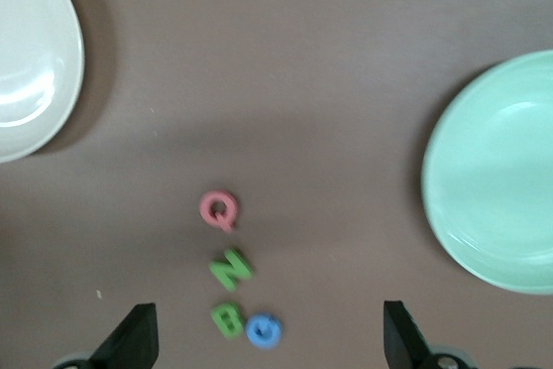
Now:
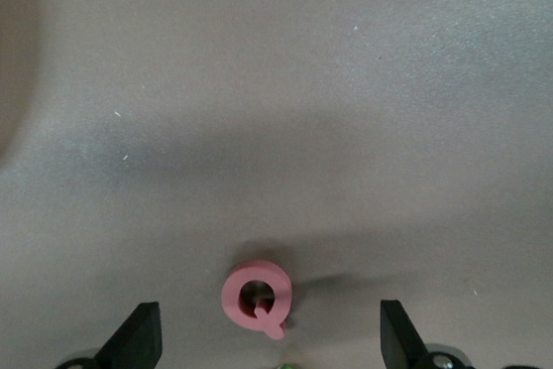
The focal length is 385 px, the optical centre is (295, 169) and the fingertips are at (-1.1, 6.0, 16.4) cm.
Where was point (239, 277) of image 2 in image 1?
[209, 196]
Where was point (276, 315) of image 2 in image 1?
[228, 220]
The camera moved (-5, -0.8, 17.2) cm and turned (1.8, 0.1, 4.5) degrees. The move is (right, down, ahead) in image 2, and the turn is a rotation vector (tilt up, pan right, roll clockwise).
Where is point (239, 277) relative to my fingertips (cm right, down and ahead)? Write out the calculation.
Same point in image 1: (209, 196)
Lens distortion: small
With the camera's turn undone = (209, 196) rotated by (-1.8, -0.1, -4.5) degrees = (211, 215)
Shift in y = 215 - 277 = -62 px
Pixels from centre = 215 - 169 = 46 px
Depth = (focal length · move down - pixels from centre · move ahead) / shift = (385 · (-0.8) - 46 · 17.2) / (-62) = (-308 - 791.2) / (-62) = -1099.2 / (-62) = 17.7 cm
Right of the camera = (x - centre x) · depth / focal length = (239 - 295) · 17.7 / 385 = -2.6 cm
Down from the camera = (y - centre y) · depth / focal length = (277 - 169) · 17.7 / 385 = 5.0 cm
From the fingertips = (right, down, depth) - fingertips = (-2.6, 5.0, 17.7) - (-1.1, 6.0, 16.4) = (-1.5, -1.0, 1.3) cm
Between the fingers? maybe
